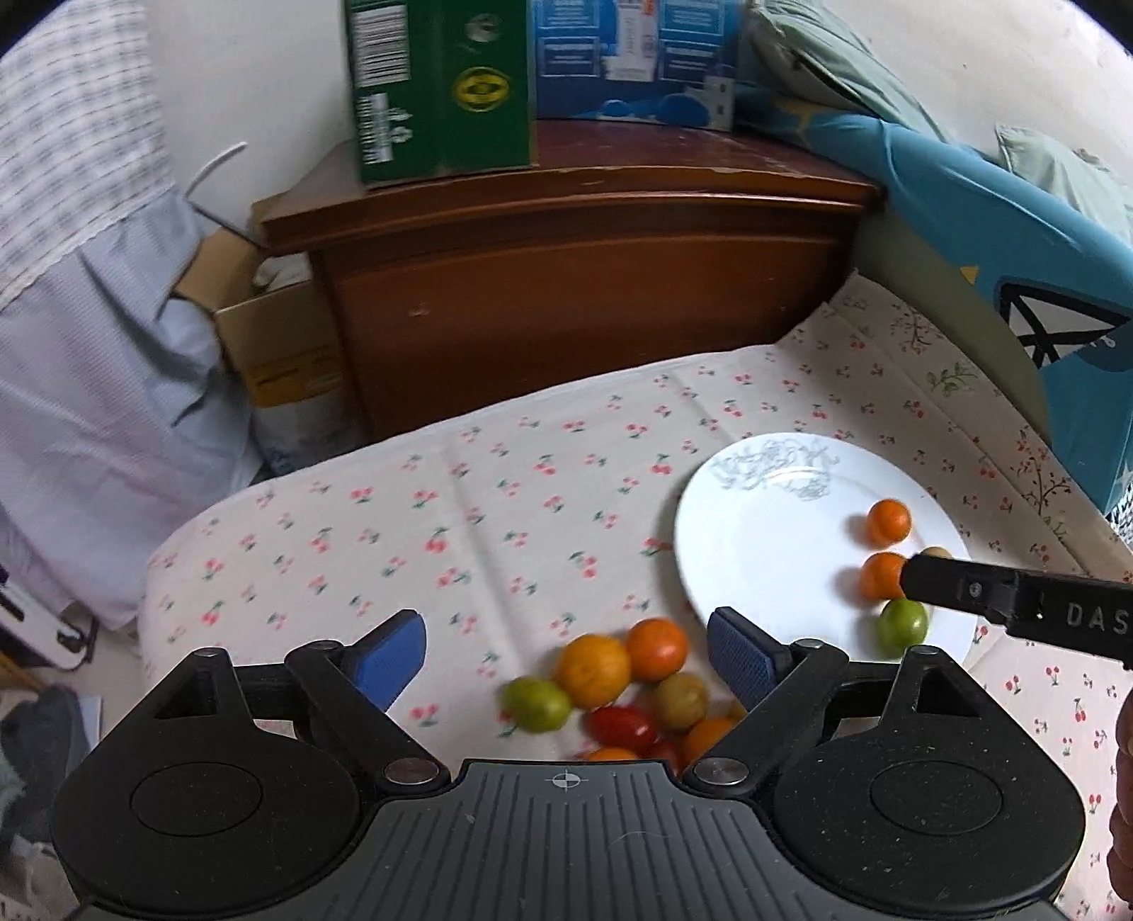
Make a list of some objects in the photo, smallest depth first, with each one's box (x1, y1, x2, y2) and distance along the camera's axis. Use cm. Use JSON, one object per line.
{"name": "orange fruit", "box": [682, 717, 737, 765], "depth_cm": 21.0}
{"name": "red fruit", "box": [643, 740, 683, 775], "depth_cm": 21.4}
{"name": "red fruit", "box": [584, 705, 658, 755], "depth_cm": 22.3}
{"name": "green fruit", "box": [653, 672, 708, 732], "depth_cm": 22.4}
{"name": "green fruit", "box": [503, 677, 572, 733], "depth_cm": 22.8}
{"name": "orange fruit", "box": [553, 634, 631, 710], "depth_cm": 23.2}
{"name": "green fruit", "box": [877, 599, 928, 657], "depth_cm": 23.7}
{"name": "orange fruit", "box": [625, 618, 689, 683], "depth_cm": 24.3}
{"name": "green box", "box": [343, 0, 533, 185], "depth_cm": 24.7}
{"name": "orange fruit", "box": [859, 552, 906, 601], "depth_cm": 26.1}
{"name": "orange fruit", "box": [866, 499, 911, 547], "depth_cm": 28.6}
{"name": "white plate", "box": [675, 433, 974, 663], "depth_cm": 31.2}
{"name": "brown wooden cabinet", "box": [263, 121, 880, 438], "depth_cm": 36.8}
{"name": "blue box", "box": [533, 0, 744, 131], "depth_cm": 42.5}
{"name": "cardboard box", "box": [175, 229, 363, 475], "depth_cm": 47.5}

